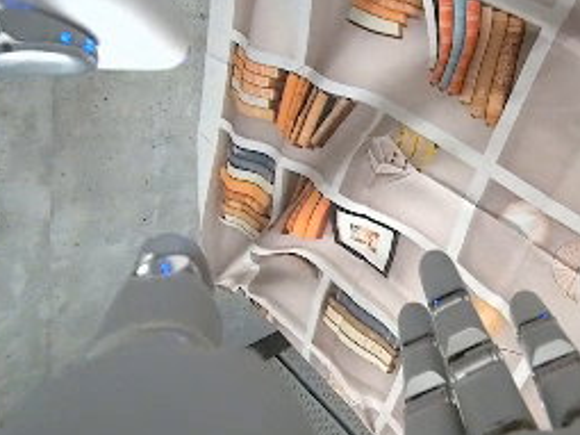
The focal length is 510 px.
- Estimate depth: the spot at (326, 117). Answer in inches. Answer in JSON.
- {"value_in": 31.4}
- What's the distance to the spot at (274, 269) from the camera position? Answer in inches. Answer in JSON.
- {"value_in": 38.1}
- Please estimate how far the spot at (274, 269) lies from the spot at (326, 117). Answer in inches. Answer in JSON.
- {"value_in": 11.6}
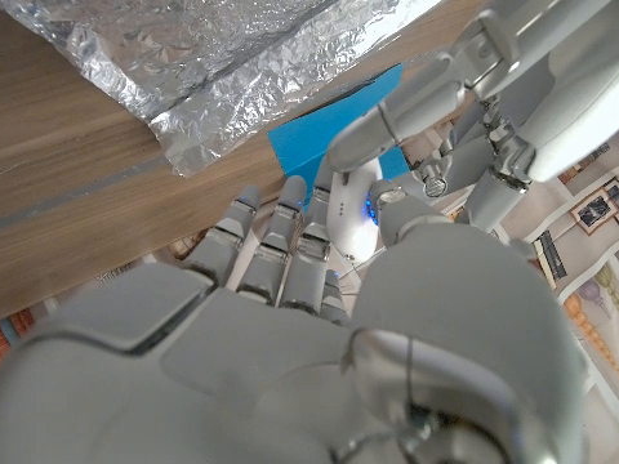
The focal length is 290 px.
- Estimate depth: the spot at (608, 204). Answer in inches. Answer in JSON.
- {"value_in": 26.2}
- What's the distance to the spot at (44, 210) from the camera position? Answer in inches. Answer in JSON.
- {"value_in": 13.5}
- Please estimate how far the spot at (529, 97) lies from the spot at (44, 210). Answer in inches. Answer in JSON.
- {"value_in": 18.1}
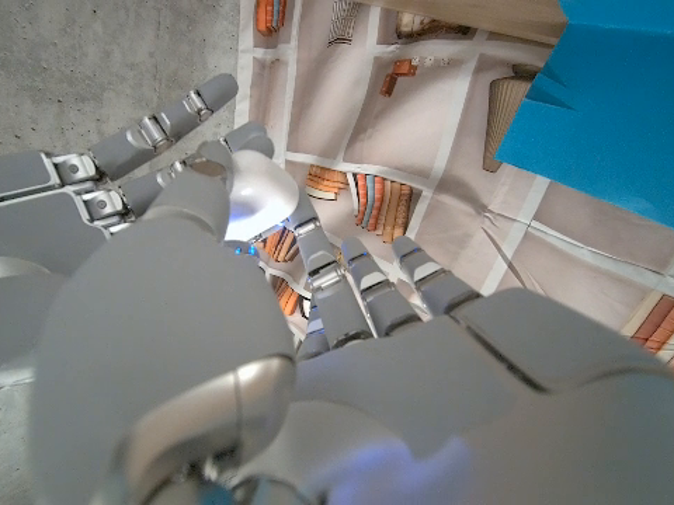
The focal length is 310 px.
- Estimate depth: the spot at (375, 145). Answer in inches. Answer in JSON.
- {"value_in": 23.6}
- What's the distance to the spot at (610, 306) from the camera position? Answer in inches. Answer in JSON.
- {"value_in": 18.0}
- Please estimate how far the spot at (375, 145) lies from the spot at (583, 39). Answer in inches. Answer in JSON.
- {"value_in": 12.1}
